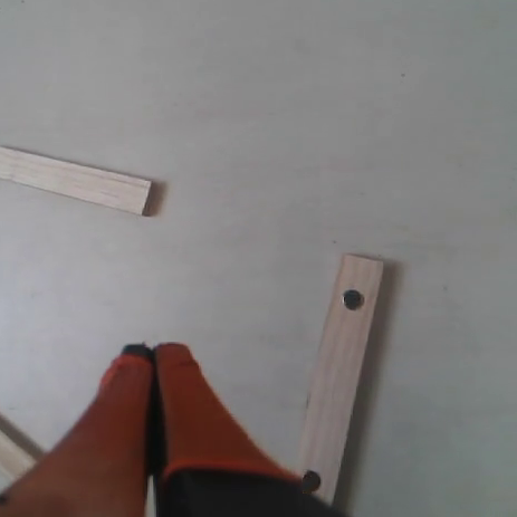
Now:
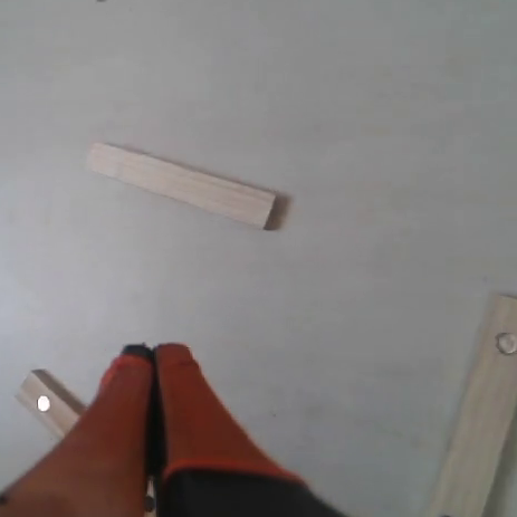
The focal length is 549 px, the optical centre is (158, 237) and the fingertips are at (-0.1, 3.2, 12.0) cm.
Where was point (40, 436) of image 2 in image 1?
out of view
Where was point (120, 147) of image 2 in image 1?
[13, 149]
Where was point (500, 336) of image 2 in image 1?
[347, 293]
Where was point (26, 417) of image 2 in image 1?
out of view
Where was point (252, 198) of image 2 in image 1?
[132, 186]
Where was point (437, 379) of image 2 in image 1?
[295, 340]
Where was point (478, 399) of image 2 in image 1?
[331, 354]
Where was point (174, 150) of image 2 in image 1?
[63, 147]
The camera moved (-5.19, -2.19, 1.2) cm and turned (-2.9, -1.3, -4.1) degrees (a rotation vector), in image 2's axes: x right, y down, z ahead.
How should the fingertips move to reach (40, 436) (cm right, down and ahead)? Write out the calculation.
Match in image 1: out of view, so can't triangulate
Depth ≈ 30.7 cm
Right of the camera ≈ -6.5 cm
Down from the camera ≈ 11.0 cm
From the fingertips = (right, down, depth) − fingertips = (-6.5, 11.0, 30.7) − (-0.1, 3.2, 12.0) = (-6.4, 7.8, 18.7) cm
Would the fingertips close on that exact spot? no
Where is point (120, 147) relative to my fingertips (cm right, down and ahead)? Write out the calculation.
Match in image 1: (13, 149)
Lens distortion: small
Without the rotation = (13, 149) rotated by (2.9, 1.3, 4.1) degrees = (33, 111)
Parallax in x = 33 − 120 = -87 px
Pixels from centre = 33 − 158 = -125 px
Depth = (focal length × move right − pixels from centre × move ahead) / parallax = (549 × (-5.19) − (-125) × 1.2) / (-87) = (-2849.31 − (-150)) / (-87) = -2699.31 / (-87) = 31.0 cm
Right of the camera = (x − centre x) × depth / focal length = (120 − 158) × 31.0 / 549 = -2.1 cm
Down from the camera = (y − centre y) × depth / focal length = (147 − 237) × 31.0 / 549 = -5.1 cm
From the fingertips = (right, down, depth) − fingertips = (-2.1, -5.1, 31.0) − (-0.1, 3.2, 12.0) = (-2.0, -8.3, 19.0) cm
Would the fingertips close on that exact spot? no
